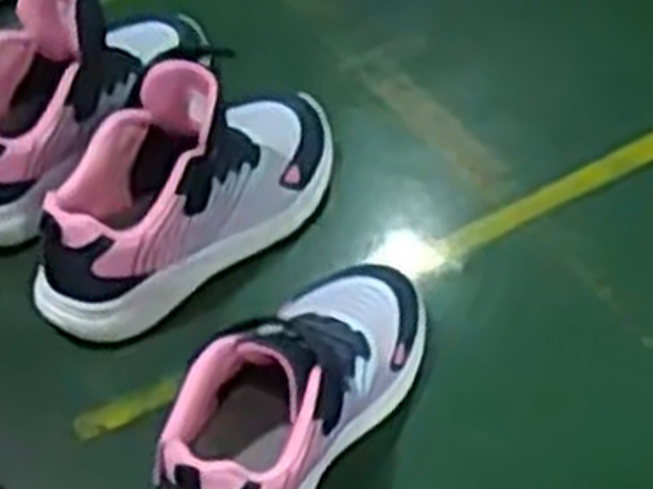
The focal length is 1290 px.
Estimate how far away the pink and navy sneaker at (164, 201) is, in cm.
78.1
